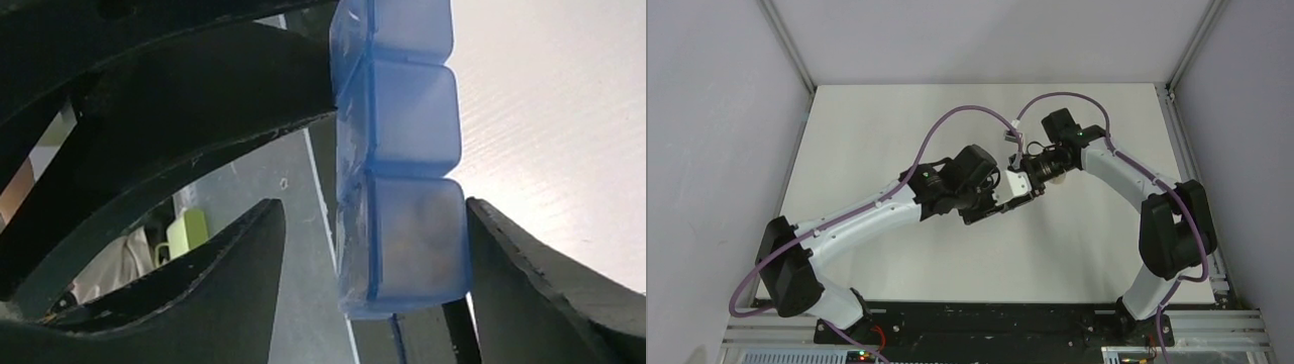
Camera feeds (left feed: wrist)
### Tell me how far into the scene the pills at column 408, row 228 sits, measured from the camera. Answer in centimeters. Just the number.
12.5

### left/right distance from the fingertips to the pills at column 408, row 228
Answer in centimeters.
0.8 to the right

